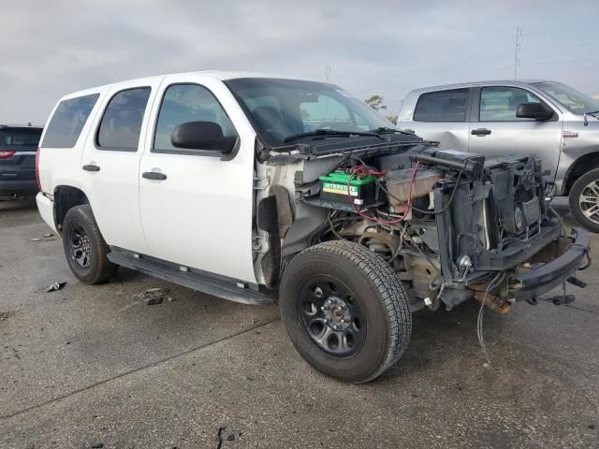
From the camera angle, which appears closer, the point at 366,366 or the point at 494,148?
the point at 366,366

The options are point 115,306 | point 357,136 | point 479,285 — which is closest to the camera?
point 479,285

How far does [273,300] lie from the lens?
11.2 feet

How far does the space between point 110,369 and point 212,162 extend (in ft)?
5.12

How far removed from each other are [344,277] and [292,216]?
0.56m

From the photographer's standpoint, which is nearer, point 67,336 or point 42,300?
point 67,336

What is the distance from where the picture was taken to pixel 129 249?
4.46 m

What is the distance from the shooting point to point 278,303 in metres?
3.38

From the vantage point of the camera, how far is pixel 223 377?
3180 millimetres

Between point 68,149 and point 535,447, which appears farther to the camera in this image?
point 68,149

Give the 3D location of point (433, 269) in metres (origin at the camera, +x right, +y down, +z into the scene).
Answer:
(0.80, 0.27, 2.96)

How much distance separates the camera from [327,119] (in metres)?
3.92

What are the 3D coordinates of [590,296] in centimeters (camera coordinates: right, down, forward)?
(256, 63, 435)

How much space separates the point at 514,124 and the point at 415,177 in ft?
15.1

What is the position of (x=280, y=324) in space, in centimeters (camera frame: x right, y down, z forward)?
(-16, 81, 399)

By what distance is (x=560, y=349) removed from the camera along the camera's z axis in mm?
3389

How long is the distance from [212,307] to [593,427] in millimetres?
2961

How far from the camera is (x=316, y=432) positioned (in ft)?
8.47

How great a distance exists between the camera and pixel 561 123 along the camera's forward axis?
20.9ft

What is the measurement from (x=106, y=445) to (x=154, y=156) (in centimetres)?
215

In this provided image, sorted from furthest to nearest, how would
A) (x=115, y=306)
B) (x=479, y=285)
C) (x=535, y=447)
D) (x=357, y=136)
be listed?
(x=115, y=306) > (x=357, y=136) > (x=479, y=285) > (x=535, y=447)

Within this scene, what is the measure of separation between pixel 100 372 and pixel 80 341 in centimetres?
63

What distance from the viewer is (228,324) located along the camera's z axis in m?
4.04
